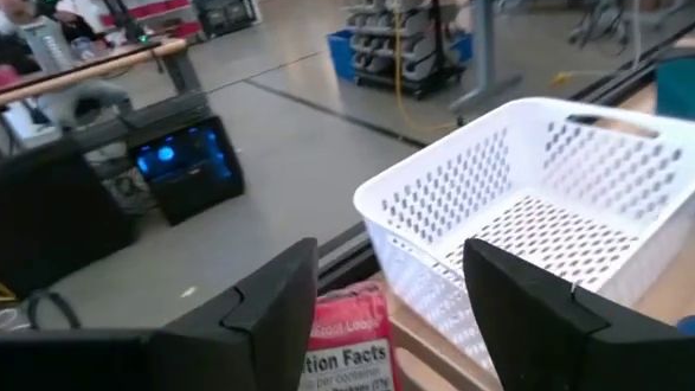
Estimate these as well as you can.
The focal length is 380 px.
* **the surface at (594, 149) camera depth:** 0.9ft
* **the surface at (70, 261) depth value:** 6.2ft
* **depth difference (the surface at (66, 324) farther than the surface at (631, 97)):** 3.2ft
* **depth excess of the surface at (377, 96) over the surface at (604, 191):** 9.5ft
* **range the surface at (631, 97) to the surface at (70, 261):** 7.5ft
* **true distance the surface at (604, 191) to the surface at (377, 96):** 9.8ft
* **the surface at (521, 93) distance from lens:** 8.6ft
